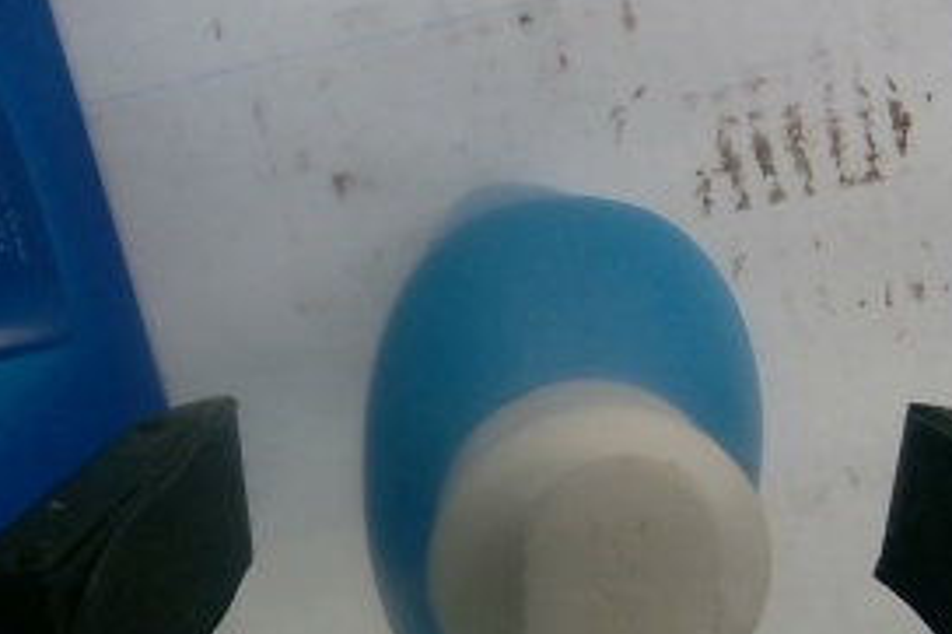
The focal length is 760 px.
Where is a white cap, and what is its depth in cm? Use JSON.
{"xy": [603, 534], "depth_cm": 6.2}
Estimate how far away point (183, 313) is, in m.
0.250
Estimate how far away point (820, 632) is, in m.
0.287
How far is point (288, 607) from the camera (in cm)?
27.6
